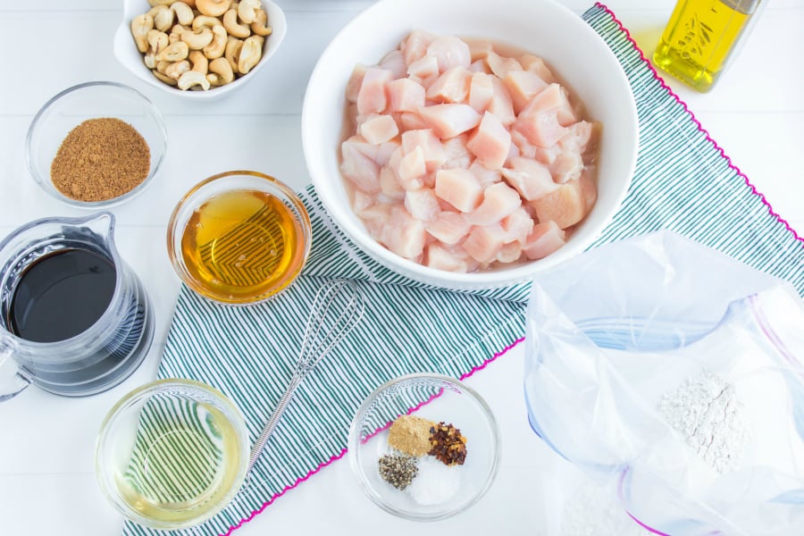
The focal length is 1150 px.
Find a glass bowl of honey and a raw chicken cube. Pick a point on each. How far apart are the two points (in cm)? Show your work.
Glass bowl of honey: at (238, 237), depth ≈ 73.7 cm
Raw chicken cube: at (449, 119), depth ≈ 67.9 cm
Offset across the image ≈ 14.8 cm
Depth offset = 73.7 - 67.9 = 5.8 cm
Total distance = √(offset across the image² + depth offset²) = √(14.8² + 5.8²) = 15.9 cm
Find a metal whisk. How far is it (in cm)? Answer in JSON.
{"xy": [318, 342], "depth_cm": 72.1}
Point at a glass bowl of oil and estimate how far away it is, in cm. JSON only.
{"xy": [171, 454], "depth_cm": 70.7}
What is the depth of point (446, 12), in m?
0.721
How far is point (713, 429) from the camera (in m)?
0.651
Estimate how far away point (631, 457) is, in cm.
64.0
